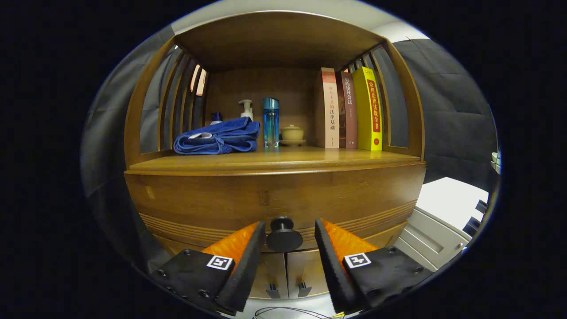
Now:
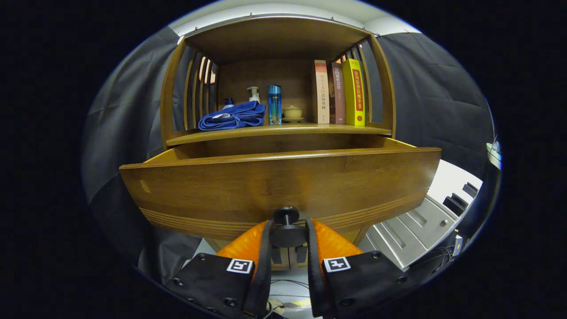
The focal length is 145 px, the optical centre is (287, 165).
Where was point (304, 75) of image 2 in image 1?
[307, 88]
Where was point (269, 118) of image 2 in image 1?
[264, 140]
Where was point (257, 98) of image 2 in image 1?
[249, 114]
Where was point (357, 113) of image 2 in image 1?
[373, 135]
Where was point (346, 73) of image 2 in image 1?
[359, 84]
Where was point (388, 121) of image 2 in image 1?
[416, 145]
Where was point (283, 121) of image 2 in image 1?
[281, 144]
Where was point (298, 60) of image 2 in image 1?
[301, 70]
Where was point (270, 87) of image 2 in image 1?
[266, 101]
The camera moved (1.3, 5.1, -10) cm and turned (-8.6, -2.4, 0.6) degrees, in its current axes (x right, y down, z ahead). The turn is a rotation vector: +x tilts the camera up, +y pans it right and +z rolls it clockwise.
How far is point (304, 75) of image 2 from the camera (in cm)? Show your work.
In image 1: (307, 88)
Lens distortion: too large to triangulate
Estimated depth ≈ 52.5 cm
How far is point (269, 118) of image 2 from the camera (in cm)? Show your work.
In image 1: (264, 140)
Lens distortion: too large to triangulate
Estimated depth ≈ 55.3 cm
